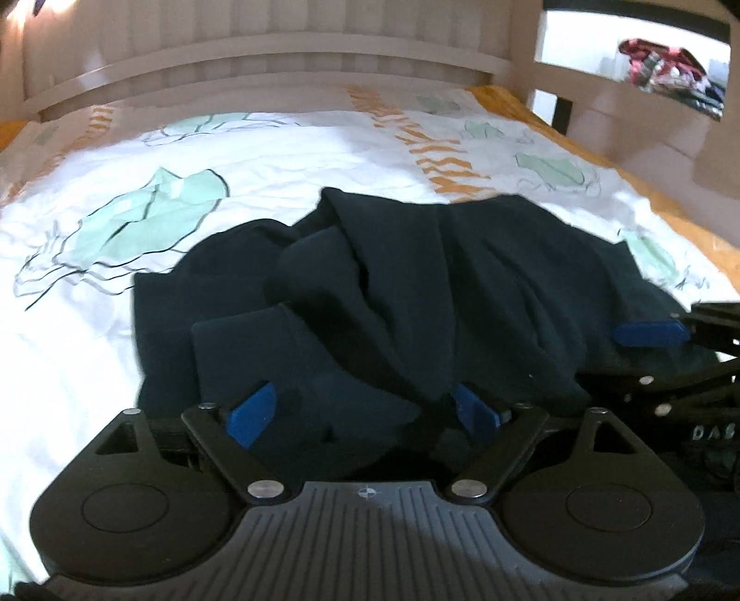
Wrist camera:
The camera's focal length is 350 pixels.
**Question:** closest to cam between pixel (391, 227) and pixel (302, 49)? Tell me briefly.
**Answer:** From the camera's viewpoint, the closer of pixel (391, 227) and pixel (302, 49) is pixel (391, 227).

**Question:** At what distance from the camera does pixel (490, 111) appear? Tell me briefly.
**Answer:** The camera is separated from pixel (490, 111) by 0.875 m.

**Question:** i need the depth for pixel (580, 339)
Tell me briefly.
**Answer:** Relative to the camera, pixel (580, 339) sits at a depth of 0.183 m.

